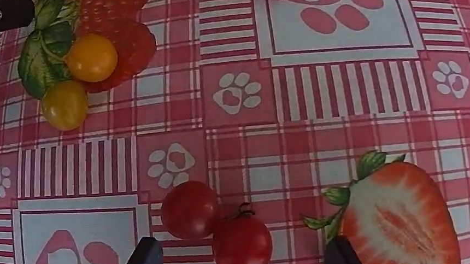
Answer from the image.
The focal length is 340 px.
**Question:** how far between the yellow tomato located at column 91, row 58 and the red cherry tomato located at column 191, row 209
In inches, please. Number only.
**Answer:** 3

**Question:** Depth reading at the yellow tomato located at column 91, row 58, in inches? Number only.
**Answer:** 5

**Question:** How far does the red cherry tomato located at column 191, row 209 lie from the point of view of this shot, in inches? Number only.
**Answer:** 5

